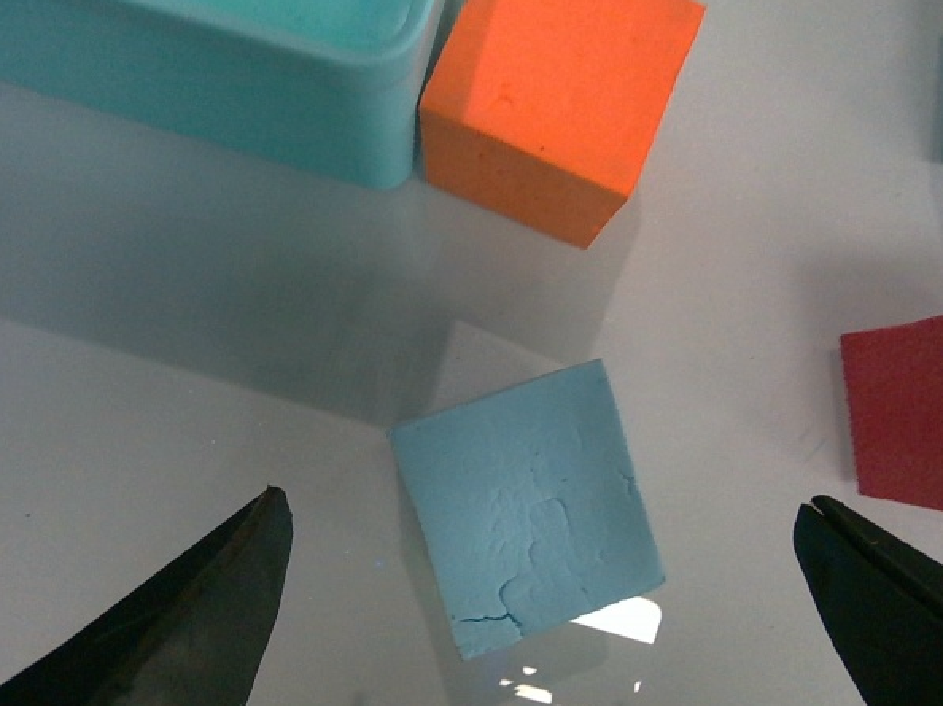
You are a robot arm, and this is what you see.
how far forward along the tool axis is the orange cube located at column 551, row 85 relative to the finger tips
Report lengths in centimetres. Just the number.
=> 10.7
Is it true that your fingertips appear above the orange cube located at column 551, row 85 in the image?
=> Nope.
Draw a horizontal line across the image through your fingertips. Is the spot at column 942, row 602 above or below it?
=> Below.
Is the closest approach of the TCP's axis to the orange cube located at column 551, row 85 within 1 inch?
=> Nope.
